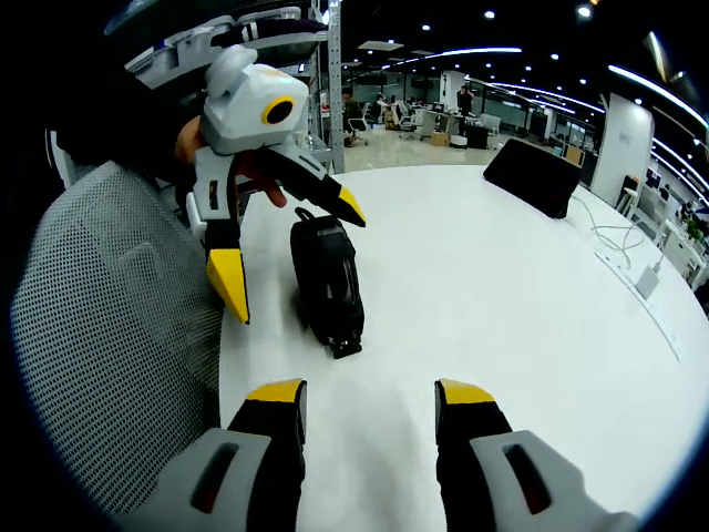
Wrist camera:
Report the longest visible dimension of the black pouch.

I'd put the black pouch at 112 millimetres.

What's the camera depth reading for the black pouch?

167 millimetres or so.

